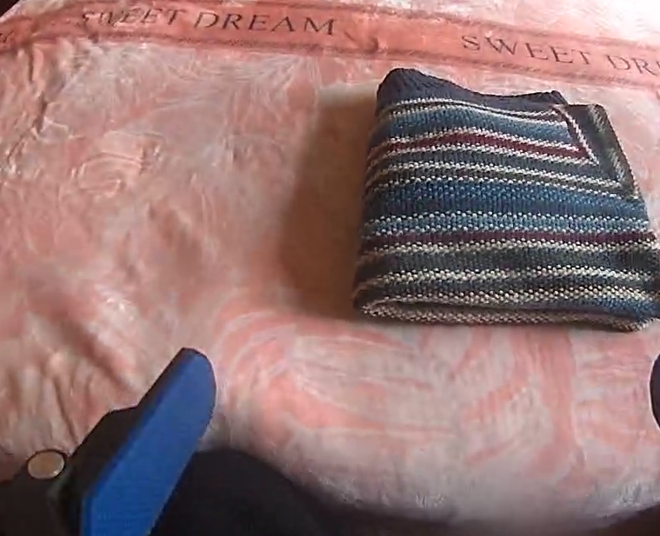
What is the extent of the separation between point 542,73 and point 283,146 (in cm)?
34.8

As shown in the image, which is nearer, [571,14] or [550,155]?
[550,155]

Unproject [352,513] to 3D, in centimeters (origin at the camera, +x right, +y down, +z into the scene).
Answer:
(0.9, 17.4, 35.1)

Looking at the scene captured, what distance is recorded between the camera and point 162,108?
58.5 cm

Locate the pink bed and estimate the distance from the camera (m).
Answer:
(82, 194), 0.506 m

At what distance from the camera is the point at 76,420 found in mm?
357

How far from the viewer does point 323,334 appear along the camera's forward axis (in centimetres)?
40.6

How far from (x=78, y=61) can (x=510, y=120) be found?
579mm

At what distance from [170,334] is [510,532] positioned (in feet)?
0.968

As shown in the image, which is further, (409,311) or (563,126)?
(563,126)

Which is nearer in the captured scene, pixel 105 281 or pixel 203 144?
pixel 105 281

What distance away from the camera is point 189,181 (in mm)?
513

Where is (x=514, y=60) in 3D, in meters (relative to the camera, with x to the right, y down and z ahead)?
(0.236, -0.271, 0.631)

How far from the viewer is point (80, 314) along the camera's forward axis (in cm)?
41.0

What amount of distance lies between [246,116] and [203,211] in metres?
0.141

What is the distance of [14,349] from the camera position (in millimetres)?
397

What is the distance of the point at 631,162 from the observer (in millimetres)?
515

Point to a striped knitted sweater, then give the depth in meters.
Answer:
[509, 201], 0.396 meters

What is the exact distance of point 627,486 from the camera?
1.069ft
